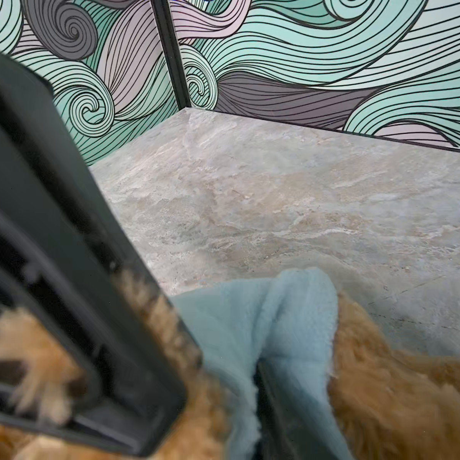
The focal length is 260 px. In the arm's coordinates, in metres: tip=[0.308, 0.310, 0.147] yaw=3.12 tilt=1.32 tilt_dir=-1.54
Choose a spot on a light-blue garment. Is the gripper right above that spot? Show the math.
Light-blue garment: at (253, 310)
Going straight down, the gripper lands at: (235, 457)
Offset right in the picture ≈ 0.026 m
Offset up in the picture ≈ 0.019 m
Picture right, in the arm's axes = (cos(yaw), sin(yaw)) = (cos(3.12), sin(3.12)) = (-1.000, 0.022)
Picture up, in the arm's axes = (-sin(yaw), cos(yaw)) = (-0.022, -1.000)
Move = offset right × picture right + offset up × picture up = 0.026 × (-1.000, 0.022) + 0.019 × (-0.022, -1.000) = (-0.026, -0.018) m
Target = tip + move = (0.308, 0.310) + (-0.026, -0.018) = (0.282, 0.292) m
Length of the move = √((-0.026)² + (-0.018)²) = 0.032 m
Lined up (within 0.02 m)? 0.032 ≥ 0.02, so no
